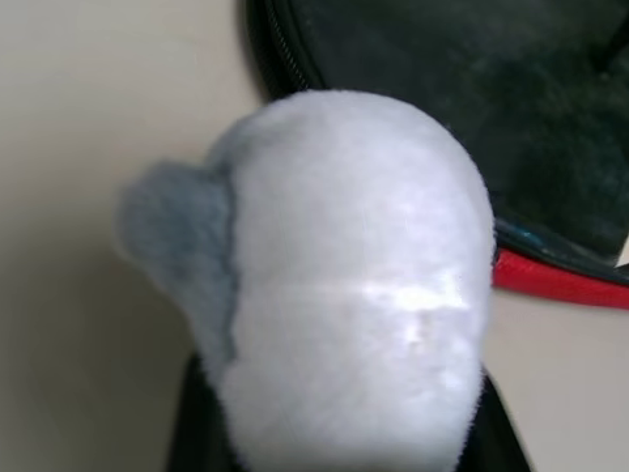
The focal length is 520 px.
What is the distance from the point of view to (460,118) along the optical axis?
188 mm

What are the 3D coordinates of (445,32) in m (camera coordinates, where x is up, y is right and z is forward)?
(0.076, 0.048, 0.198)

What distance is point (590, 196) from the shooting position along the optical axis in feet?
0.618

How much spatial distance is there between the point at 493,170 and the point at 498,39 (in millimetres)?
55

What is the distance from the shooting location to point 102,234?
0.489 ft

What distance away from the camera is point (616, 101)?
203 millimetres

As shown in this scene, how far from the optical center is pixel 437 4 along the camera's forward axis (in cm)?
20.1

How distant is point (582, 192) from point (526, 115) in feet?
0.111

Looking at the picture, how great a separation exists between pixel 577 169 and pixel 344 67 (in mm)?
90

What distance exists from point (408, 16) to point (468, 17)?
24 millimetres

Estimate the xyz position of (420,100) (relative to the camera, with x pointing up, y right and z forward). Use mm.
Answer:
(48, 37, 187)

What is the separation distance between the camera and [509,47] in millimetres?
201

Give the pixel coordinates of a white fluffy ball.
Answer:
[345, 294]

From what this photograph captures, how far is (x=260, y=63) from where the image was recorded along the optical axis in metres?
0.176

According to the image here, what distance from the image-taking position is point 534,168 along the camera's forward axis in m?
0.187
